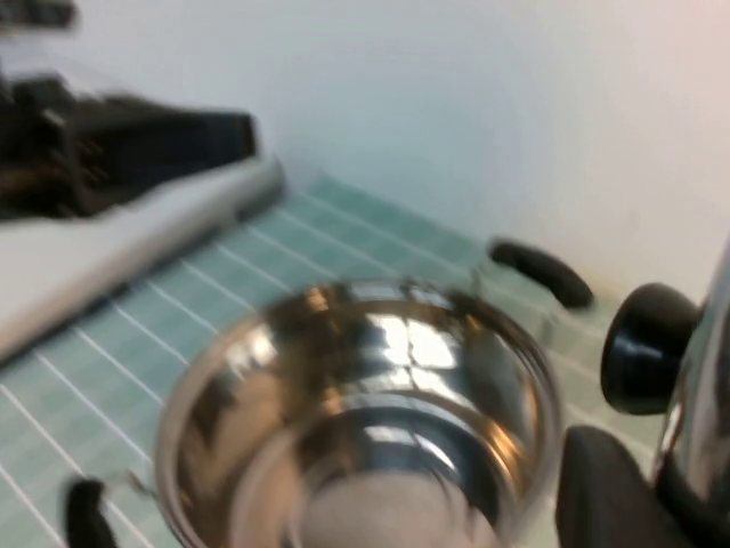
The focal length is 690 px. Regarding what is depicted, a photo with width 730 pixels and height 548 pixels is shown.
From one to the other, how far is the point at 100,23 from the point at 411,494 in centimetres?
83.9

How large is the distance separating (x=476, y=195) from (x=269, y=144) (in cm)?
32.0

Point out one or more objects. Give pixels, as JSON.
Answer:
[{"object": "lid", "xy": [713, 344]}]

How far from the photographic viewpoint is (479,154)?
643 mm

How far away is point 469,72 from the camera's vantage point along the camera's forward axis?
594 mm

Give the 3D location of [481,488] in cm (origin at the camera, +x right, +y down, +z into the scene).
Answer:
(8.3, 13.9, 48.5)

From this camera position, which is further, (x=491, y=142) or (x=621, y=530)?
(x=491, y=142)

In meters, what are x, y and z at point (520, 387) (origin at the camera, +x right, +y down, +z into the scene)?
(0.103, 0.064, 0.451)

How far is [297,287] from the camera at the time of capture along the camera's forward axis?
0.684 m

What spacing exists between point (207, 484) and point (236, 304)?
0.820ft

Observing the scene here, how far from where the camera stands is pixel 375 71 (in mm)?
673

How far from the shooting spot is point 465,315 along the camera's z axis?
0.474 meters

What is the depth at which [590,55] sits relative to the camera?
507 millimetres

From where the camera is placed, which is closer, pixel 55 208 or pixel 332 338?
pixel 55 208

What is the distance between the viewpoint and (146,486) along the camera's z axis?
0.525 m

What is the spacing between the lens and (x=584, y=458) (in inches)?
4.06

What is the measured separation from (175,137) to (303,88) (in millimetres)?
502

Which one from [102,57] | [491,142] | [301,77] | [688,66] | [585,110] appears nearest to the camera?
[688,66]
